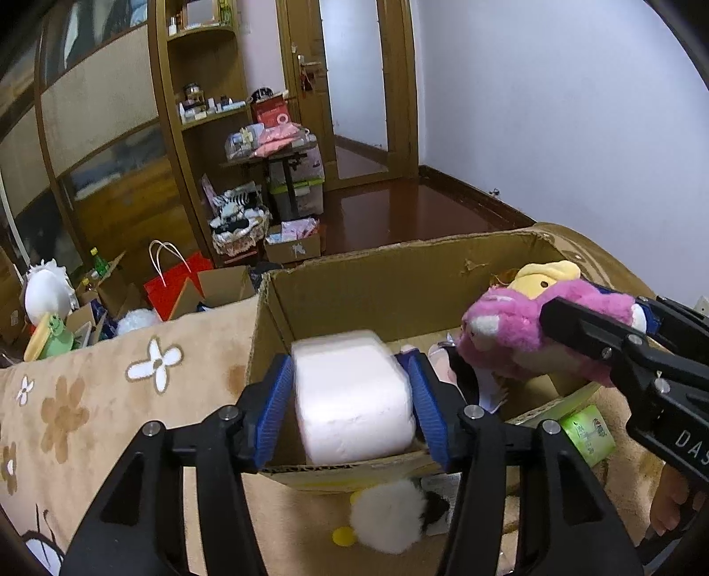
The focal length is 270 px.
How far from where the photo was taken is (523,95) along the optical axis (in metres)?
0.877

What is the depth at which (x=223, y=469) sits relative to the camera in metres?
0.051

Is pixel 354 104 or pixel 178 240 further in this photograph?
pixel 354 104

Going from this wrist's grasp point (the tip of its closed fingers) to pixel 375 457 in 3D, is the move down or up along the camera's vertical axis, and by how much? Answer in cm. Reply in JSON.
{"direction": "down", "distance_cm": 3.5}

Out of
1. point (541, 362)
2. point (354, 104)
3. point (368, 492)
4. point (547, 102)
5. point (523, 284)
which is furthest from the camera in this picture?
point (354, 104)

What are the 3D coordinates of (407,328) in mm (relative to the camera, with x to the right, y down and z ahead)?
(56, 38, 260)

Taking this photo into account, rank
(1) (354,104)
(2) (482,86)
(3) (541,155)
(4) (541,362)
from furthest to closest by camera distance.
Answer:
(1) (354,104) > (2) (482,86) > (3) (541,155) > (4) (541,362)

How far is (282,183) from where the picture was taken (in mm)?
1346

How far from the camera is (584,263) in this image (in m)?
0.332

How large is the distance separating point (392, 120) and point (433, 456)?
6.756 feet

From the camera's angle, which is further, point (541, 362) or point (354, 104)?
point (354, 104)

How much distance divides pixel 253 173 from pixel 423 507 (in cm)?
148.2

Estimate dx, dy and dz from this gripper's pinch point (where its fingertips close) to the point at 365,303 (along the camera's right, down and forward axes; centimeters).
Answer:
(1.3, -2.3, 10.1)

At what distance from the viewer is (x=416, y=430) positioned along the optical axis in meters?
0.100

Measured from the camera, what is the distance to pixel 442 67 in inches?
50.32

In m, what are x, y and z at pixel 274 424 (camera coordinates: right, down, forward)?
(-0.025, 0.045, 0.082)

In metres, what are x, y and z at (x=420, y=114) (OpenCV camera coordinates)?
(0.525, -1.316, 1.707)

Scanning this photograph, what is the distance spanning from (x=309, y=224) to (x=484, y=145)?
3.709 ft

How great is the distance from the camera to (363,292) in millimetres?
224

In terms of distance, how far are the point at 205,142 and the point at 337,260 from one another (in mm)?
1292

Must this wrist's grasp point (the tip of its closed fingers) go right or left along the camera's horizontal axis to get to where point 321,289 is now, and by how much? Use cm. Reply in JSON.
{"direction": "left", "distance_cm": 2.2}

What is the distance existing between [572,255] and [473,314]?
1.275 ft

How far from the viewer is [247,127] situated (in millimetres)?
955

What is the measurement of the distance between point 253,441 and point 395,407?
52 millimetres

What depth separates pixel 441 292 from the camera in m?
0.236

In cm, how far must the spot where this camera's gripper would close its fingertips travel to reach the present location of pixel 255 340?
5.8
